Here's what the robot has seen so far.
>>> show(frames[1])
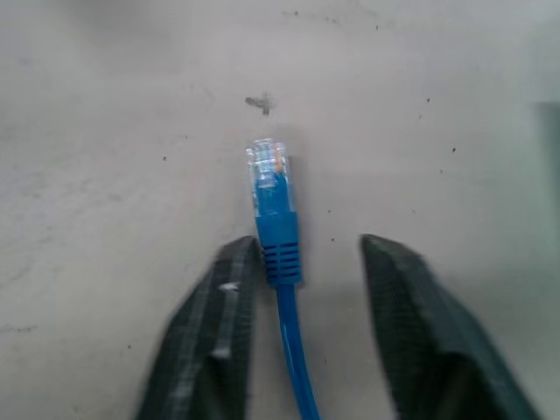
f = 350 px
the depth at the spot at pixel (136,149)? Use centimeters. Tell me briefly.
Around 10.5cm.
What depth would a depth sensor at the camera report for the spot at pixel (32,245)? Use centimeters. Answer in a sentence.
It's roughly 9.6cm from the lens.
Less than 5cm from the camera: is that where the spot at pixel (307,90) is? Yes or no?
No.
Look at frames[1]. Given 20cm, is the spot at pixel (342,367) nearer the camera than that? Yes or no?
Yes.
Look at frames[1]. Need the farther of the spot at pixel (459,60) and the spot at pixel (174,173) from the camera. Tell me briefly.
The spot at pixel (459,60), by depth.
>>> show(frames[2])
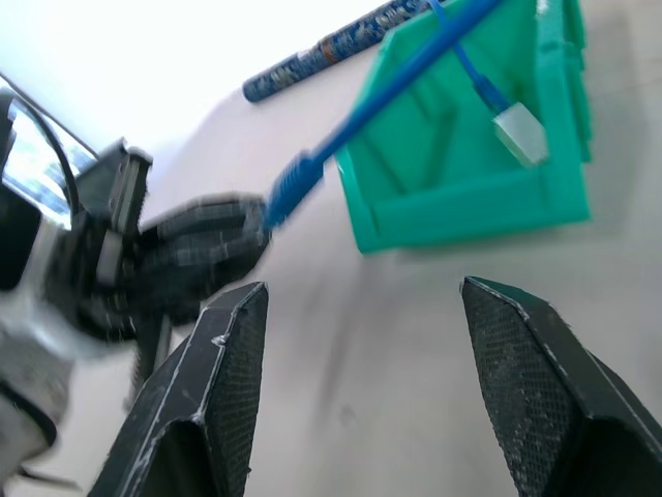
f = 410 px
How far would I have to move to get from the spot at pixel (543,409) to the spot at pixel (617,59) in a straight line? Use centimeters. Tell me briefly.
Roughly 28.7cm.
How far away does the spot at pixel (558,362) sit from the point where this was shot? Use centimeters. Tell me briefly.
6.3cm.
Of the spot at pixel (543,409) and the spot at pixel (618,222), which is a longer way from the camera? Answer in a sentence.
That's the spot at pixel (618,222).
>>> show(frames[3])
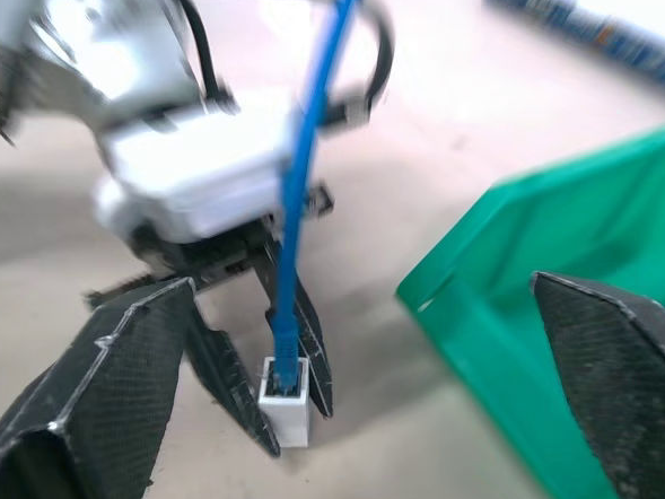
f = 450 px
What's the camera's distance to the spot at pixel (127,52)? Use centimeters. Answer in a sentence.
It's roughly 15.3cm from the lens.
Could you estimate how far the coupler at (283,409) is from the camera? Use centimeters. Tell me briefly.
About 15.1cm from the camera.
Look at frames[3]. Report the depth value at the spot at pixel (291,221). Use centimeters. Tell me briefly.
About 12.1cm.
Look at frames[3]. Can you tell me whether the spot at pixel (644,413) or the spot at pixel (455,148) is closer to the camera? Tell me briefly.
The spot at pixel (644,413), it seems.
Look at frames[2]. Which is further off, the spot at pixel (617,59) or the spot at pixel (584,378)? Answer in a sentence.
It would be the spot at pixel (617,59).
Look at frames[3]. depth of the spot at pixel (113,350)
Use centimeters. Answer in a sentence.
The depth is 6.5cm.
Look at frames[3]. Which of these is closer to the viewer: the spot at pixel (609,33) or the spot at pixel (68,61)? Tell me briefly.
Closer: the spot at pixel (68,61)
